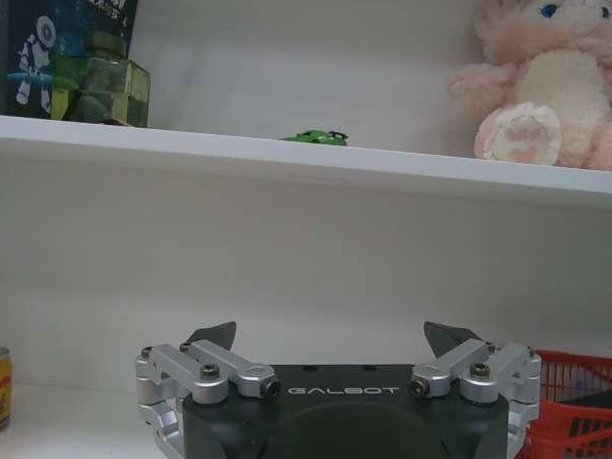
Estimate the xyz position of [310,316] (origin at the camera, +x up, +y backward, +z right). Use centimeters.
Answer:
(-12.5, -58.2, 0.6)

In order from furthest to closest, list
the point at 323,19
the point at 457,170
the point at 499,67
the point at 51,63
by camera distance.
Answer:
1. the point at 323,19
2. the point at 499,67
3. the point at 51,63
4. the point at 457,170

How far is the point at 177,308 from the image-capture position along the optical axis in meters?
0.58

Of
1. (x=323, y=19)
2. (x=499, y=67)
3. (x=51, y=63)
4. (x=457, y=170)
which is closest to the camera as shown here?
(x=457, y=170)

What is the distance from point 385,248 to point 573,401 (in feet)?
1.07

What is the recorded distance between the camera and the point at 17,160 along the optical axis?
0.57 m

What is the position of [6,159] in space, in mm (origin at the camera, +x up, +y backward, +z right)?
(99, -571, -421)

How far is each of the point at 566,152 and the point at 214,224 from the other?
43.9 cm

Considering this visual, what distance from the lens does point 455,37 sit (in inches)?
22.16

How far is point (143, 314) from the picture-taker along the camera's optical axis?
1.910 feet

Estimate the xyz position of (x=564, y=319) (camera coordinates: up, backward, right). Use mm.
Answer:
(-131, -584, 378)

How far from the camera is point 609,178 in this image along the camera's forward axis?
0.33 metres

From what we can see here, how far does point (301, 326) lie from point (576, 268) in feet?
1.33

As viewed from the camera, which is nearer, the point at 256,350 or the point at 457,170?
the point at 457,170

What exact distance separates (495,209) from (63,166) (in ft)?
2.01

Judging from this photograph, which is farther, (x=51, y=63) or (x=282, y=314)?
(x=282, y=314)

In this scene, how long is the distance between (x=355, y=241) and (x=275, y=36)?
30.6cm

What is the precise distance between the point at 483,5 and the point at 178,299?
1.904 feet

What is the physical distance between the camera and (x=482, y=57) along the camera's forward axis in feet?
1.84

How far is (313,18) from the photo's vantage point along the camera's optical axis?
563mm

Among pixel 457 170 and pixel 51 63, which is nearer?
pixel 457 170

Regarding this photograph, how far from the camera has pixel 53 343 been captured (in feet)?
1.92

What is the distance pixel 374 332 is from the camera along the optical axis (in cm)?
58.4
